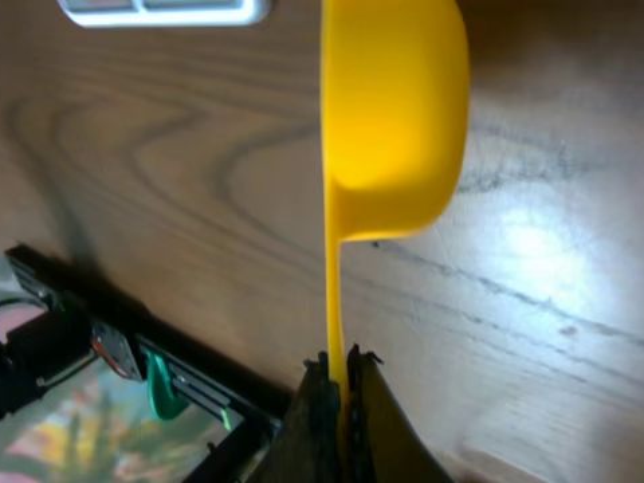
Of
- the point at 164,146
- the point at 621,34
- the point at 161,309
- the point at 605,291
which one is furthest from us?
the point at 161,309

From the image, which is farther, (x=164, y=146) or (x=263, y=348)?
(x=263, y=348)

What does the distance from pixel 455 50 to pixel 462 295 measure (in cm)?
11.9

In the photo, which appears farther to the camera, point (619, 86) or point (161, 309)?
point (161, 309)

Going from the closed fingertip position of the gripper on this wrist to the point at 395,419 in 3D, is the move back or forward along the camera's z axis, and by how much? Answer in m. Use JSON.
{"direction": "back", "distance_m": 0.028}

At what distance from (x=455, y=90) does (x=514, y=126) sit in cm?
6.3

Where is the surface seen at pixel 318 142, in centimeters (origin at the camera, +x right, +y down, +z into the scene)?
(-0.1, -4.5, 20.0)

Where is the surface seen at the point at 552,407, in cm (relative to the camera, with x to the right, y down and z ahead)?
(10.0, 7.2, 18.6)

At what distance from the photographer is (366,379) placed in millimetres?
80

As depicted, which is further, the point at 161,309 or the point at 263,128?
the point at 161,309

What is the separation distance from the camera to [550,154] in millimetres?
143

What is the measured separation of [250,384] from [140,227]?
15.0cm

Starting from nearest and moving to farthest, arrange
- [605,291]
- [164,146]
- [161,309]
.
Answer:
[605,291] < [164,146] < [161,309]

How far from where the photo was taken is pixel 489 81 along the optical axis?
0.14m

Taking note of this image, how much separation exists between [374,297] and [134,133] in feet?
0.64

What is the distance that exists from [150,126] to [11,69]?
0.18 metres

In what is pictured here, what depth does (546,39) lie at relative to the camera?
0.13 meters

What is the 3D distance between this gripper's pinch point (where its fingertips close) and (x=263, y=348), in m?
0.23

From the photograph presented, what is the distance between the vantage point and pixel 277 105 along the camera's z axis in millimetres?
205

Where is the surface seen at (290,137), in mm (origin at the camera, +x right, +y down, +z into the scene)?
(-15, -50, 209)

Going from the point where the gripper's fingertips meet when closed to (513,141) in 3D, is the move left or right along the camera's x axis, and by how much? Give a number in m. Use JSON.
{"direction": "right", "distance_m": 0.064}

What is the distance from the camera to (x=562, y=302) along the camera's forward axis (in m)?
0.16

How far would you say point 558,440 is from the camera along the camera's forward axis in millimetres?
191

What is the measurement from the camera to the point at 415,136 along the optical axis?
92 millimetres

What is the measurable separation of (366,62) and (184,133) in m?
0.19

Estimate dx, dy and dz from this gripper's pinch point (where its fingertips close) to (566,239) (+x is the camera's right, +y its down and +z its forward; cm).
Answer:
(8.5, -3.5, 5.7)

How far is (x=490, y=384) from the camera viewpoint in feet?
0.66
